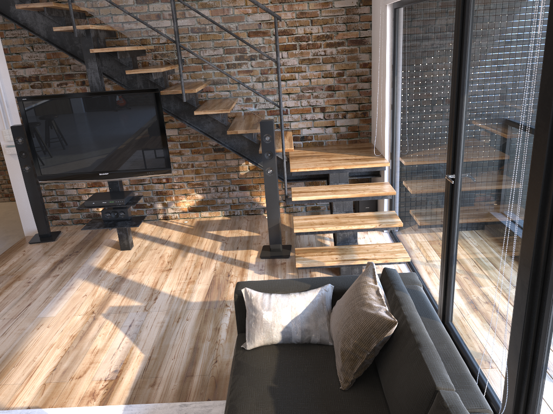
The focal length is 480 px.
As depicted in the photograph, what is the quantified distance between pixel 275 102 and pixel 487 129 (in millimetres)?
2026

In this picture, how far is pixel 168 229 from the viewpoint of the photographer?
5093mm

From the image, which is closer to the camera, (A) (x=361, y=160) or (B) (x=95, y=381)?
(B) (x=95, y=381)

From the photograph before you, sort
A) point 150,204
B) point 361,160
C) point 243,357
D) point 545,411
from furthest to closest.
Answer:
point 150,204 → point 361,160 → point 243,357 → point 545,411

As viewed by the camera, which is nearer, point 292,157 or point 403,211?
point 403,211

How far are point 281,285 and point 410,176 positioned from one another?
5.71 ft

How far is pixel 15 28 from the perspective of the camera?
4.72 meters

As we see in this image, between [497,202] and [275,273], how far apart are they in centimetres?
209

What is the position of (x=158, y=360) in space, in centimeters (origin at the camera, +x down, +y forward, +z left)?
(91, 297, 73)

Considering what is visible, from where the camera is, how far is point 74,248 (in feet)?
15.6

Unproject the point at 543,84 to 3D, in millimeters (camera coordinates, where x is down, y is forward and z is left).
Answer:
(-464, 1708, -952)

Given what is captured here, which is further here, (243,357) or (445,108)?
(445,108)

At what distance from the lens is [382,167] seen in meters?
4.33

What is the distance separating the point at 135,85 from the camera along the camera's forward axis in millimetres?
4441

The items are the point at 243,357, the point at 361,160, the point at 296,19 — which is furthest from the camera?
the point at 296,19

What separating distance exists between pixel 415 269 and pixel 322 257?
0.75 meters

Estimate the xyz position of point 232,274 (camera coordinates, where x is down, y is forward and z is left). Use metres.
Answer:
(0.51, 4.01, 0.37)

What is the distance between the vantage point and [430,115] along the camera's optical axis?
319 centimetres

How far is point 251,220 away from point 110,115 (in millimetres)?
1859

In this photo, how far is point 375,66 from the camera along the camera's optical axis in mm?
4613

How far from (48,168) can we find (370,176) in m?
2.96

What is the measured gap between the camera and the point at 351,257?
12.3 feet

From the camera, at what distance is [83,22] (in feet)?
15.4
